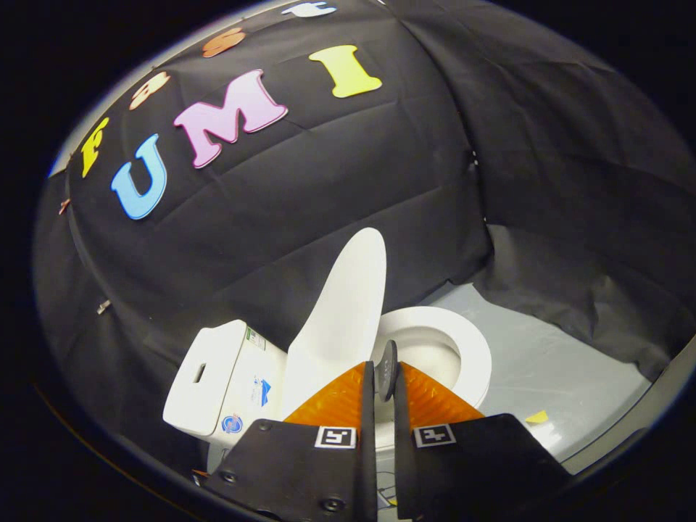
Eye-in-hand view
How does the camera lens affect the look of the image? The wide fisheye lens makes the scene look curved, with dark corners around it.
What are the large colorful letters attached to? The letters are on the black cloth hanging behind the toilet.
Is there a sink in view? No, there is no sink in view.
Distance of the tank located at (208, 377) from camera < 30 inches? yes
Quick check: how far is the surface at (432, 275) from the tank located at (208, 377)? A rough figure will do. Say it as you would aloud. forty inches
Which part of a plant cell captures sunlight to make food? The chloroplast
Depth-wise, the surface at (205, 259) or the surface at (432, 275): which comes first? the surface at (205, 259)
